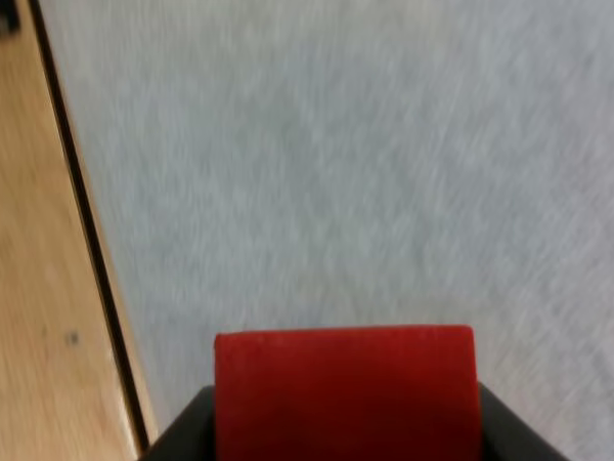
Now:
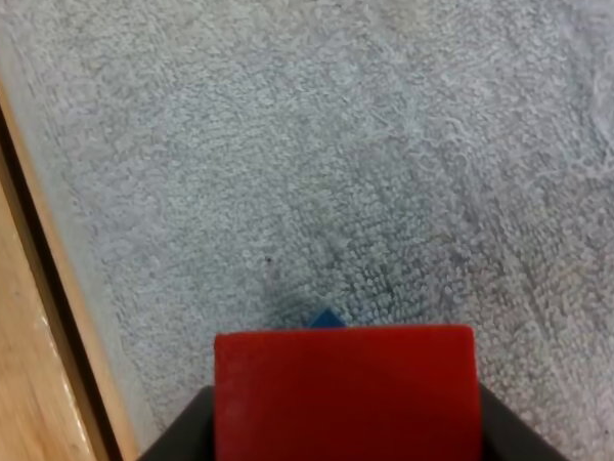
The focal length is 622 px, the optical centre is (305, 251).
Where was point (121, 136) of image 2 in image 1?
[165, 256]
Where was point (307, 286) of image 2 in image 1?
hidden
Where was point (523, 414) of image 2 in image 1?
hidden
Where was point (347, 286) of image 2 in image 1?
hidden
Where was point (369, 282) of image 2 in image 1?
hidden
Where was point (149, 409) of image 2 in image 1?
[166, 410]
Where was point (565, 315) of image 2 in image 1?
hidden
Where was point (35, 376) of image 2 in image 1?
[102, 387]
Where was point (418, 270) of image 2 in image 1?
hidden
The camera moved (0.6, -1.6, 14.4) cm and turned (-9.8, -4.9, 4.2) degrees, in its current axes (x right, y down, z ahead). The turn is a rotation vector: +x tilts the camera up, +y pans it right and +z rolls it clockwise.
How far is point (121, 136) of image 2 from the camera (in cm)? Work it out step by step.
Same point in image 1: (165, 256)
Lens distortion: small
Without the rotation = (165, 256) rotated by (9.8, 4.9, -4.2) degrees = (216, 158)
Disparity in x = 216 - 121 = 95 px
Pixels from centre = 216 - 305 = -89 px
Depth = (focal length * move right - pixels from centre * move ahead) / disparity = (622 * 0.6 - (-89) * 14.4) / 95 = (373.2 - (-1281.6)) / 95 = 1654.8 / 95 = 17.4 cm
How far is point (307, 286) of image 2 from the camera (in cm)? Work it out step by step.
Same point in image 1: hidden, so can't triangulate
Depth by eye ≈ 17.3 cm
